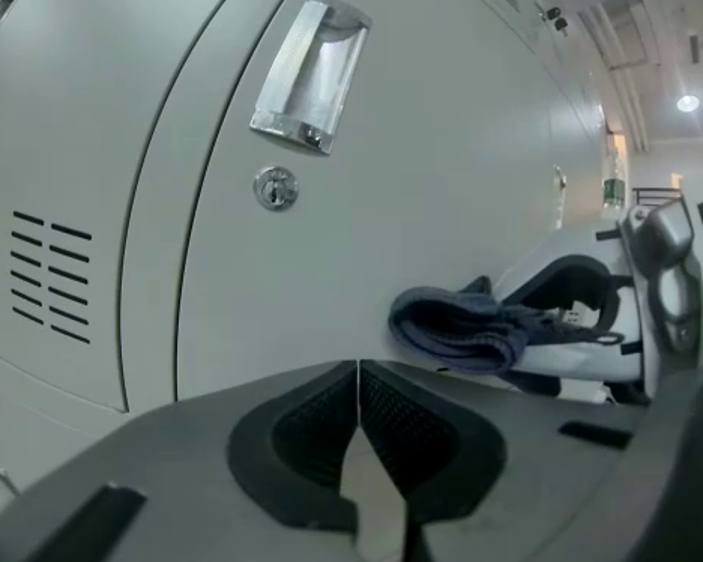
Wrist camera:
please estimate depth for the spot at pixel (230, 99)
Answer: The depth is 7.8 cm.
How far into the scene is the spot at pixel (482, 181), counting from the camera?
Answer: Roughly 14.5 cm.
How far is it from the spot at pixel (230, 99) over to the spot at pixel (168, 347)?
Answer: My estimate is 12.5 cm.
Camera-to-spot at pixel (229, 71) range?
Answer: 7.3 cm, roughly.
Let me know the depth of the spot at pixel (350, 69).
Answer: It's 9.3 cm away.
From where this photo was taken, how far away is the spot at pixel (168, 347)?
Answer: Roughly 9.6 cm.
